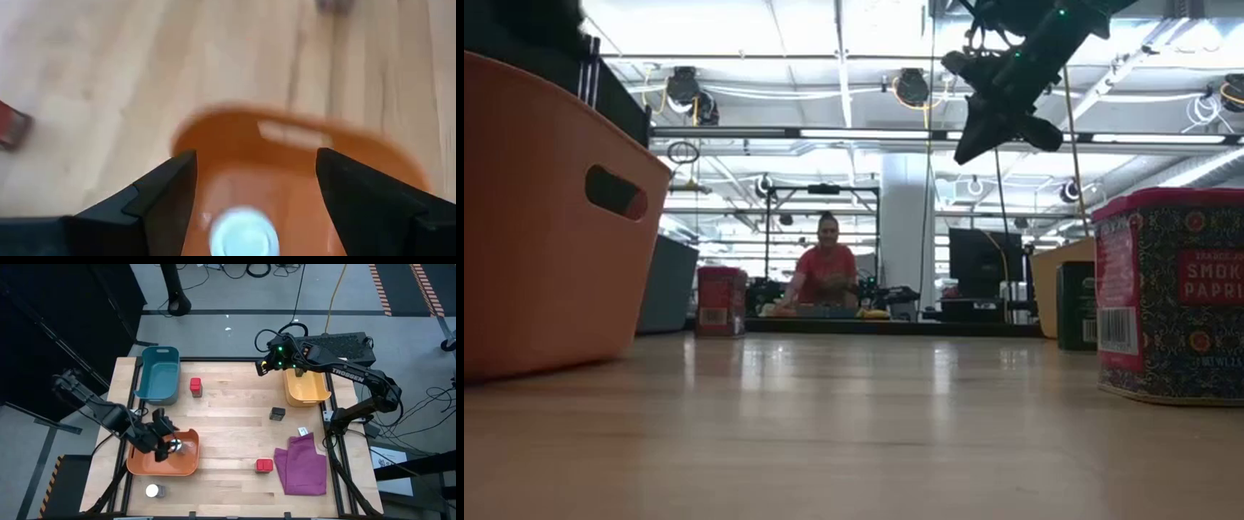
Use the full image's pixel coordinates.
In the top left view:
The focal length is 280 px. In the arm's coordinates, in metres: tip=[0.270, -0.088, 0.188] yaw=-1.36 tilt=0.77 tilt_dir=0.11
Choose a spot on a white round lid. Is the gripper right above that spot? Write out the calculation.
White round lid: at (243, 237)
Going straight down, the gripper lands at: (220, 210)
Gap right in the picture ~ 0.008 m
Gap up in the picture ~ -0.027 m
Picture right, in the arm's axes = (cos(yaw), sin(yaw)) = (cos(-1.36), sin(-1.36)) = (0.209, -0.978)
Picture up, in the arm's axes = (-sin(yaw), cos(yaw)) = (0.978, 0.209)
Move = gap right * picture right + gap up * picture up = 0.008 * (0.209, -0.978) + (-0.027) * (0.978, 0.209) = (-0.025, -0.013) m
New position = tip + move = (0.270, -0.088) + (-0.025, -0.013) = (0.245, -0.101) m
Length of the move = sqrt((-0.025)**2 + (-0.013)**2) = 0.028 m
Lined up (within 0.02 m)? 0.028 >= 0.02, so no
